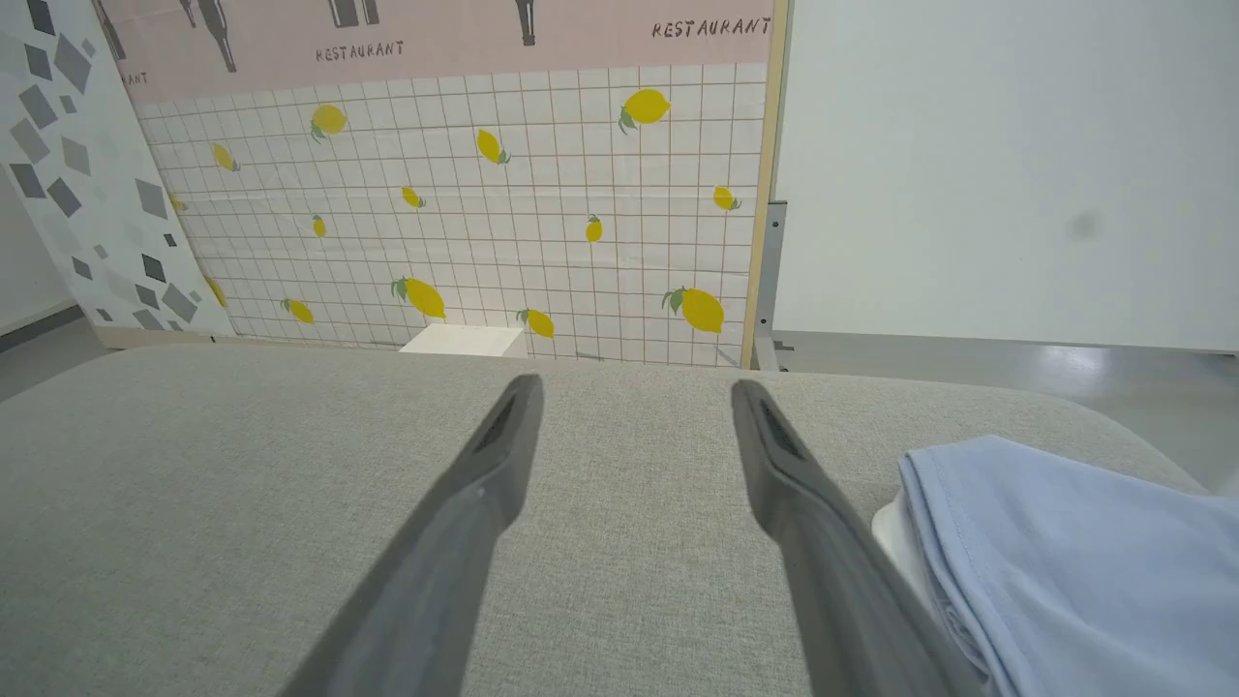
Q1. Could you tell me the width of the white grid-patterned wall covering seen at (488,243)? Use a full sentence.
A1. The white grid-patterned wall covering seen at (488,243) is approximately 48.3 cm in width.

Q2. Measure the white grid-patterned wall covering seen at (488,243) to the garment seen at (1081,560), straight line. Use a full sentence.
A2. The garment seen at (1081,560) lies at a distance from the white grid-patterned wall covering seen at (488,243) of about 93.3 cm.

